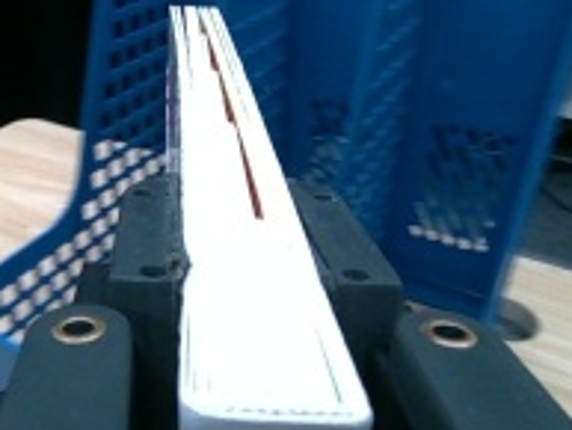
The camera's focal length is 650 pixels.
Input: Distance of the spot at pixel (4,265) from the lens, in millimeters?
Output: Estimated at 355 mm.
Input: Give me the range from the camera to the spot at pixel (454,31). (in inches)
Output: 15.7 in from the camera.
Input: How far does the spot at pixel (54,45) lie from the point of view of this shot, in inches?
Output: Roughly 51.2 in from the viewpoint.
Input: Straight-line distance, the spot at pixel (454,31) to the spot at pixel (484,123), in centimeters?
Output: ~5.9 cm
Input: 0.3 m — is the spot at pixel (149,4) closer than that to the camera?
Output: Nope.
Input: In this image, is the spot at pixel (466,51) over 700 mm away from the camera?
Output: Nope.
